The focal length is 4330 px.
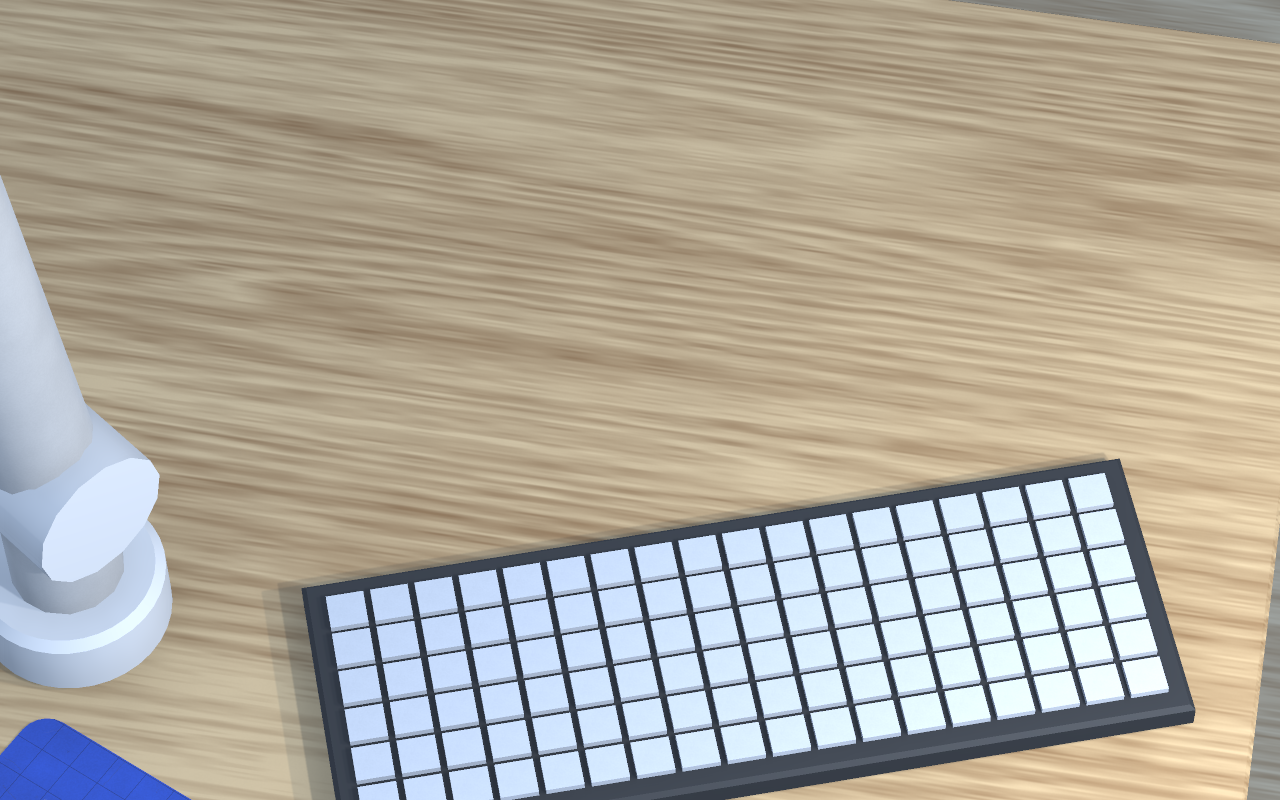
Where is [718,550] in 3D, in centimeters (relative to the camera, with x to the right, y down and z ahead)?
(3.3, 6.4, 184.7)

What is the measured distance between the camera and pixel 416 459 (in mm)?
1897

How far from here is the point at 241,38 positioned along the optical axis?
203.9cm

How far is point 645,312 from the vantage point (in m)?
1.94

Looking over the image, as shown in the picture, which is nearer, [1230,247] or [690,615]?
[690,615]

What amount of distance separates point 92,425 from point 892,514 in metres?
0.35

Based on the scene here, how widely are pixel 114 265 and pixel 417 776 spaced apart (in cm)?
31.4

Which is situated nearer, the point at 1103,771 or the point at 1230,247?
the point at 1103,771

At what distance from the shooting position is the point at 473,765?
1.79 metres

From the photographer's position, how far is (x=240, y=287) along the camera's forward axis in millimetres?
1953

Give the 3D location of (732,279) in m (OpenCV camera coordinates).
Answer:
(0.042, -0.054, 1.952)

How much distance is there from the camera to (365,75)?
202.5 cm

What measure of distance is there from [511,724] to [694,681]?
79 mm

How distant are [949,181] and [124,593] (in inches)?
17.11

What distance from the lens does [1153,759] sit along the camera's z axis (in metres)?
1.80

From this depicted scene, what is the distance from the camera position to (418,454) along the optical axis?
1898mm
